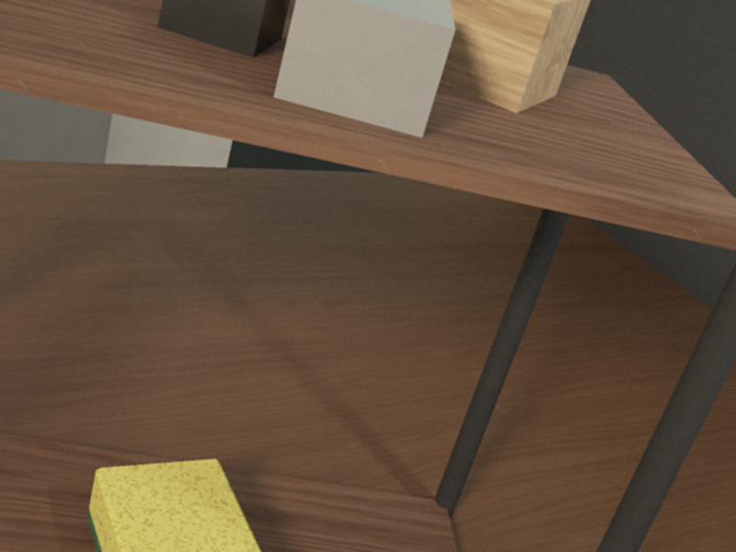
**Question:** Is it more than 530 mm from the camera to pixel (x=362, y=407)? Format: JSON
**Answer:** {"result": true}

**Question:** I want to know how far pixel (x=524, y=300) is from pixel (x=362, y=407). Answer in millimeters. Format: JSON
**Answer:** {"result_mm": 206}

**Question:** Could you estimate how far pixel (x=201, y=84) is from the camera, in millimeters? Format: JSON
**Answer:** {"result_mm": 329}

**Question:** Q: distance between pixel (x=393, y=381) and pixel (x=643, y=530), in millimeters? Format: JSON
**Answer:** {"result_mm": 387}

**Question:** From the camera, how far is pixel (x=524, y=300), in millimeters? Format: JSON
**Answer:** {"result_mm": 568}

